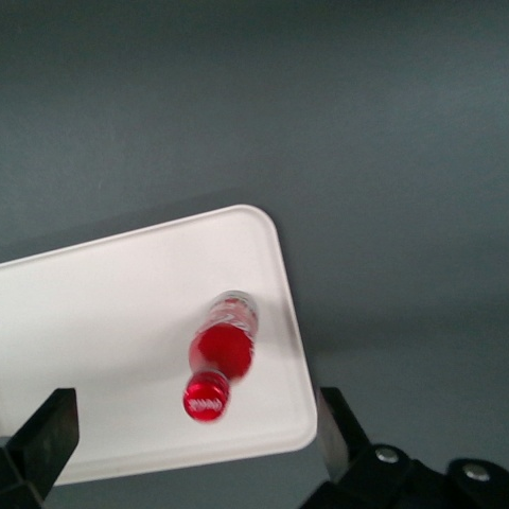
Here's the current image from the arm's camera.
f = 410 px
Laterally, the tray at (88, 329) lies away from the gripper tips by one hundred thirty-two millimetres to the left.
